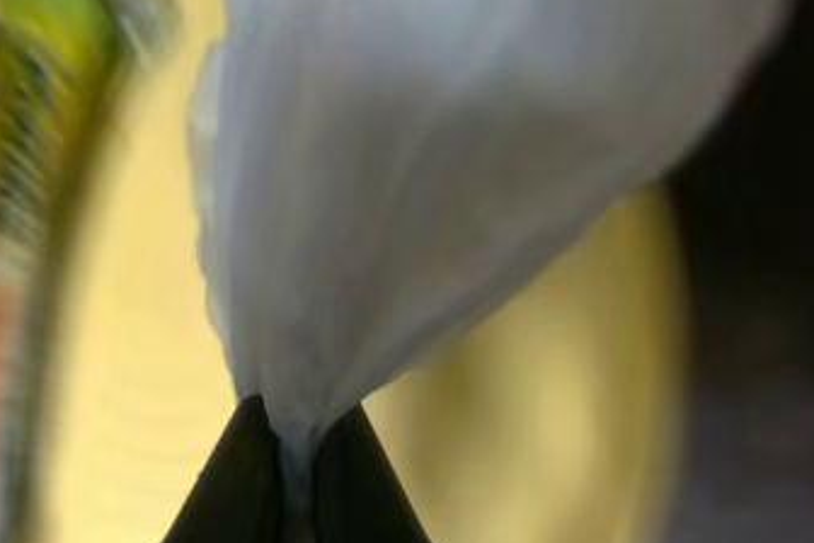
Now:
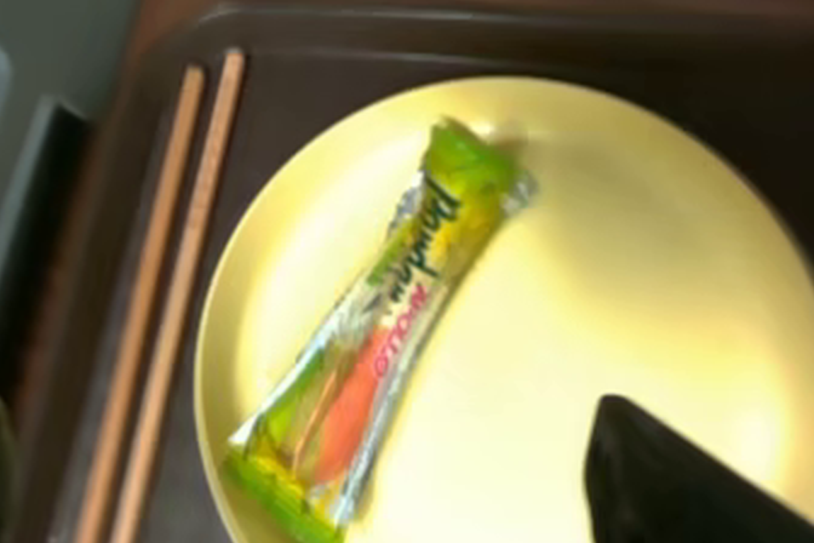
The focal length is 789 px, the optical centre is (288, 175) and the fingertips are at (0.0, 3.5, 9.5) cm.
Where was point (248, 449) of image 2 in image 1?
out of view
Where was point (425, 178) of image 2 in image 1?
out of view
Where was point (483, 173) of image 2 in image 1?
[81, 1]
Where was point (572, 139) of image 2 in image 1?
out of view
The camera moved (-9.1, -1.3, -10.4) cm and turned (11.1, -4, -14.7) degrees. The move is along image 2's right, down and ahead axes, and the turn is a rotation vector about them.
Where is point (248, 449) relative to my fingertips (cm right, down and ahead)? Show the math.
In image 1: out of view, so can't triangulate
Depth ~ 25.0 cm
Right of the camera = (x - centre x) * depth / focal length = (248 - 288) * 25.0 / 789 = -1.3 cm
Down from the camera = (y - centre y) * depth / focal length = (449 - 175) * 25.0 / 789 = 8.7 cm
Offset = (right, down, depth) - fingertips = (-1.3, 8.7, 25.0) - (0.0, 3.5, 9.5) = (-1.3, 5.2, 15.5) cm
If I closed now, would that point be between the fingertips? no
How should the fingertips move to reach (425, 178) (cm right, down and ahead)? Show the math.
In image 1: out of view, so can't triangulate
Depth ~ 26.0 cm
Right of the camera = (x - centre x) * depth / focal length = (425 - 288) * 26.0 / 789 = 4.5 cm
Down from the camera = (y - centre y) * depth / focal length = (178 - 175) * 26.0 / 789 = 0.1 cm
Offset = (right, down, depth) - fingertips = (4.5, 0.1, 26.0) - (0.0, 3.5, 9.5) = (4.5, -3.4, 16.5) cm
If I closed now, would that point be between the fingertips? no
